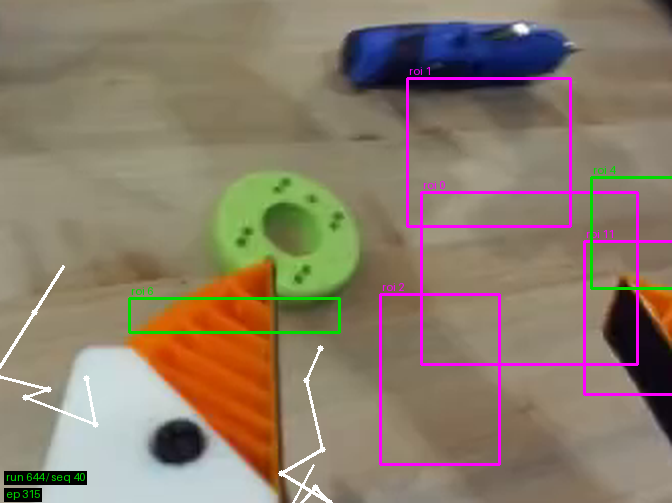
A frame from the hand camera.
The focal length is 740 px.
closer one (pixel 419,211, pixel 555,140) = pixel 419,211
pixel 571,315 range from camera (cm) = 51.4
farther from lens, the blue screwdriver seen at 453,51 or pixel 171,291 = blue screwdriver seen at 453,51
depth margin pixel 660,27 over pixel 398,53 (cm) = 25.0
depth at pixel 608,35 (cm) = 74.3
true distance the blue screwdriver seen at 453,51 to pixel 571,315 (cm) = 21.2
